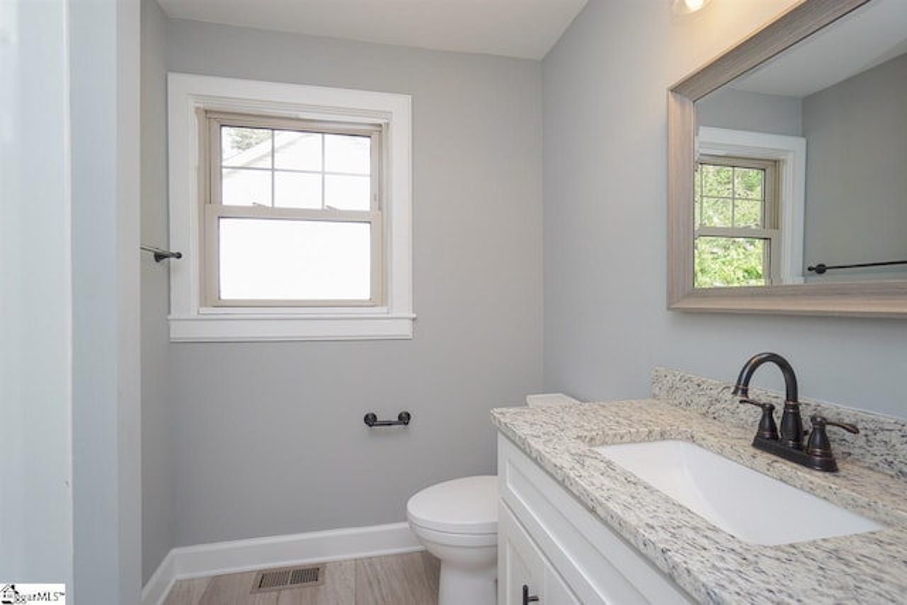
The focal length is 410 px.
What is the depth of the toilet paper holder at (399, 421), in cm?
194.8
